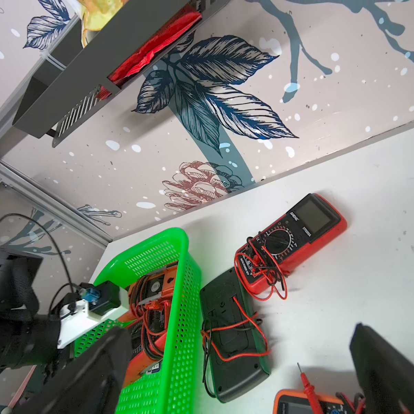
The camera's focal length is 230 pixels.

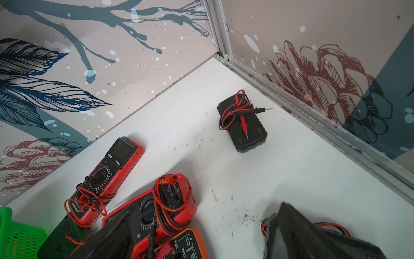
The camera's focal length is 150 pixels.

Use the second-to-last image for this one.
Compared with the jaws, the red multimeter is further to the right in the image.
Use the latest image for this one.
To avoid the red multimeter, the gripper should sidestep right.
